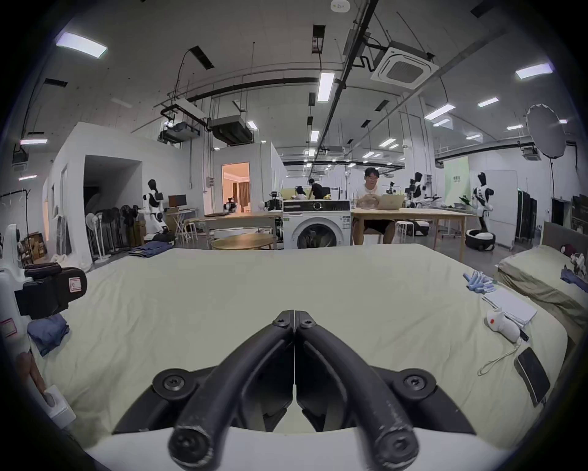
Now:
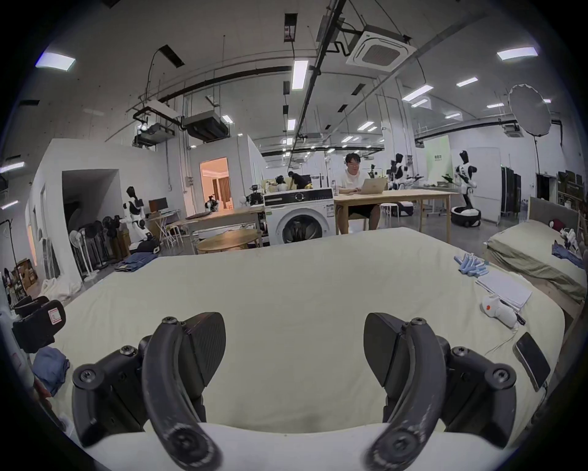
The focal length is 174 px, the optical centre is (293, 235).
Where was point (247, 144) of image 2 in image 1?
[270, 151]
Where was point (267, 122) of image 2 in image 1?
[291, 132]
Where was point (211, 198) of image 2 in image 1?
[230, 200]
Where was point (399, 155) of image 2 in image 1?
[418, 174]
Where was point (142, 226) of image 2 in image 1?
[160, 219]
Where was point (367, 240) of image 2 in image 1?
[380, 252]
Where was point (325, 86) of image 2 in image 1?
[350, 101]
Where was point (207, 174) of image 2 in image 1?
[228, 177]
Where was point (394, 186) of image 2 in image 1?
[412, 204]
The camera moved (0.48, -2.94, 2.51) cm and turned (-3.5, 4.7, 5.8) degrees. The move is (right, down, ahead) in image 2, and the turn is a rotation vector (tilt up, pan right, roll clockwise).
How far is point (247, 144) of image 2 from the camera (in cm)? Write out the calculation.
Match in image 1: (270, 151)
Lens distortion: too large to triangulate
Estimated depth ≈ 565.8 cm
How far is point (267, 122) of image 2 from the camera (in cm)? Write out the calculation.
Match in image 1: (291, 132)
Lens distortion: too large to triangulate
Estimated depth ≈ 769.9 cm
